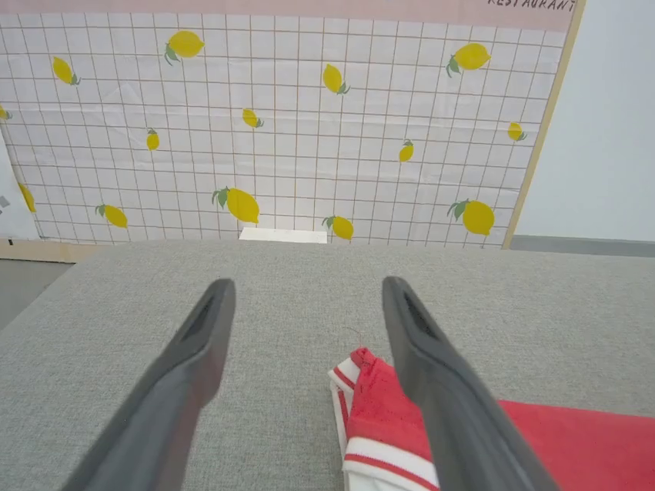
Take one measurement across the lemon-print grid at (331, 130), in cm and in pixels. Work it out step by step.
True size ≈ 124.5 cm
Edge pixels: (3, 126), (536, 133)
Apparent size = √((536 − 3)² + (133 − 126)²) = 533 px
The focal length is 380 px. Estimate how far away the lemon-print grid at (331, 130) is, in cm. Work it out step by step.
Depth = focal length × true size / apparent size = 380 × 124.5 / 533 = 88.8 cm
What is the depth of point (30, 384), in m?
0.264
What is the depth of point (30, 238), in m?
1.042
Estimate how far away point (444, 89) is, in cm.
79.5
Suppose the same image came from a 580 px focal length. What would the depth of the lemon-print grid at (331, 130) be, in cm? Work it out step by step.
Depth = focal length × true size / apparent size = 580 × 124.5 / 533 = 135.5 cm
